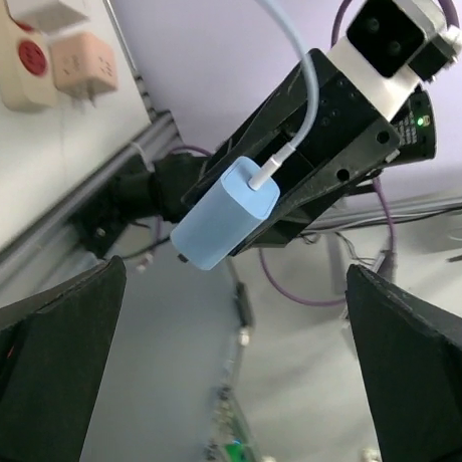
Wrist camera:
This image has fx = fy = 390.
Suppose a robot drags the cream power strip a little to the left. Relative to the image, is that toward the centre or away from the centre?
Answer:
Away from the centre.
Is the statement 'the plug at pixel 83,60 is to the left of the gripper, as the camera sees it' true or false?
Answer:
True.
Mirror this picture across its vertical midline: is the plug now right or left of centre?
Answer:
Right.
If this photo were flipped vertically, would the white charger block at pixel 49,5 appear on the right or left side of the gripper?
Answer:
Left.
